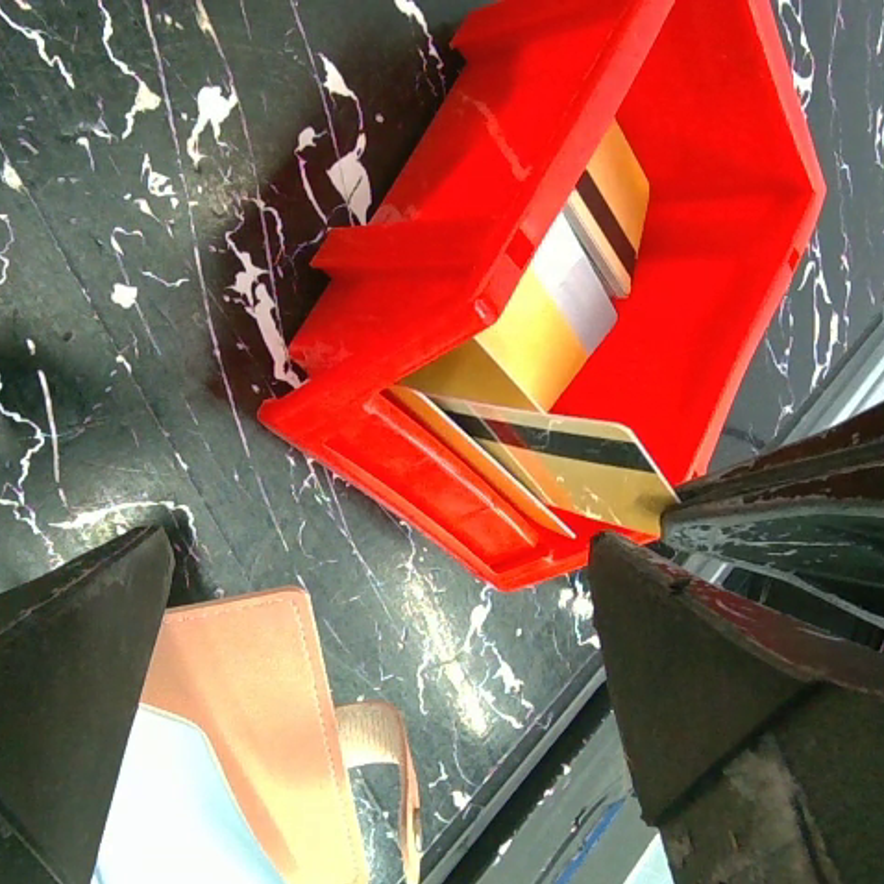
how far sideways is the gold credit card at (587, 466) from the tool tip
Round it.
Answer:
Best guess: 5 cm to the right.
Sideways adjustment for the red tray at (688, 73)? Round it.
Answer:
Estimate: 10 cm to the right.
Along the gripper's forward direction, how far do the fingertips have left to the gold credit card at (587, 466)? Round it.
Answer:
3 cm in the pointing direction.
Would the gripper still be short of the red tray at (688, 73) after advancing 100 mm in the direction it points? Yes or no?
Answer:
Yes.
